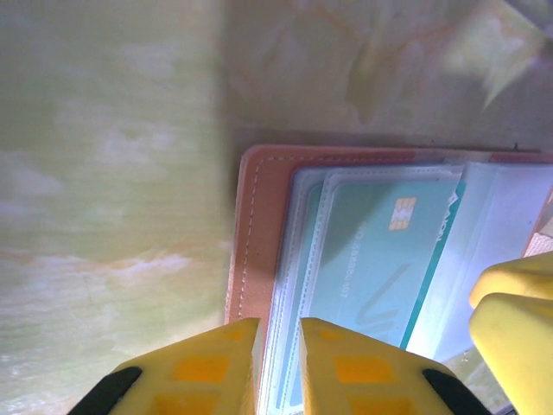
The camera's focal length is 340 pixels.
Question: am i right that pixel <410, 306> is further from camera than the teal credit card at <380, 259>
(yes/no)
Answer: yes

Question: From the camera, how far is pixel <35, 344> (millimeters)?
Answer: 80 millimeters

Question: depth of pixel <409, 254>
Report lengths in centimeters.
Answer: 11.8 centimeters

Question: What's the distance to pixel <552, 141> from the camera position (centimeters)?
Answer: 15.4 centimeters

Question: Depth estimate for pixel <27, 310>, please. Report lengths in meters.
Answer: 0.076 meters

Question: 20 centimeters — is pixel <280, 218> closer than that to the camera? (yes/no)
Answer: yes

